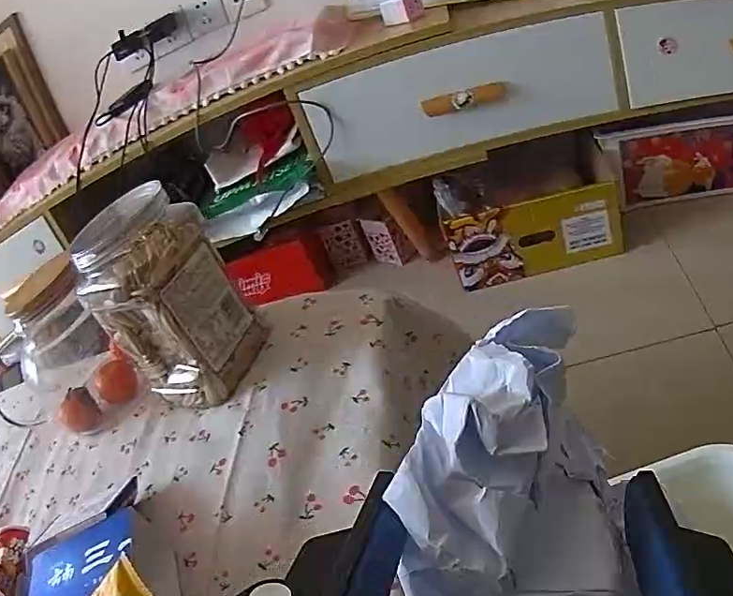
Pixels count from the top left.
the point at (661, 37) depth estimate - 0.713 m
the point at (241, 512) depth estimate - 0.323 m
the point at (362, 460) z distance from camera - 0.326 m
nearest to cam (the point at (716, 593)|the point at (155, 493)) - the point at (716, 593)
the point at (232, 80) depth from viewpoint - 0.872 m
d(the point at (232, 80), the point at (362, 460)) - 0.736 m
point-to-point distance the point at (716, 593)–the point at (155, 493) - 0.378 m
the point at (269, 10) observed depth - 1.029 m
